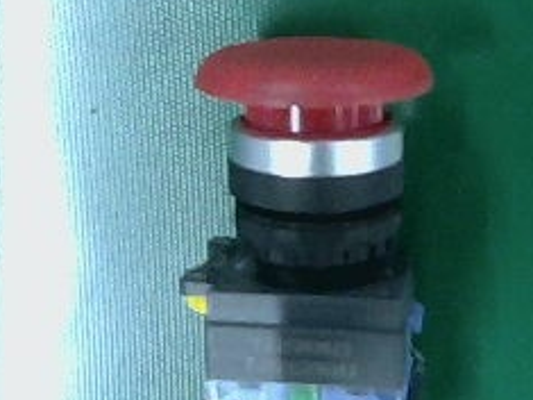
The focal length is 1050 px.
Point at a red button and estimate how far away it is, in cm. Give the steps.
Location: (295, 85)
Endpoints: (198, 87), (429, 87)
Span in pixels = 429 - 198 = 231 px
Real span ≈ 4.0 cm
Depth = focal length · real span / span in pixels = 1050 · 4.0 / 231 = 18.2 cm
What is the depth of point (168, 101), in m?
0.20
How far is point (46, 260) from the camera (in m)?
0.20
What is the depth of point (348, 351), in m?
0.17
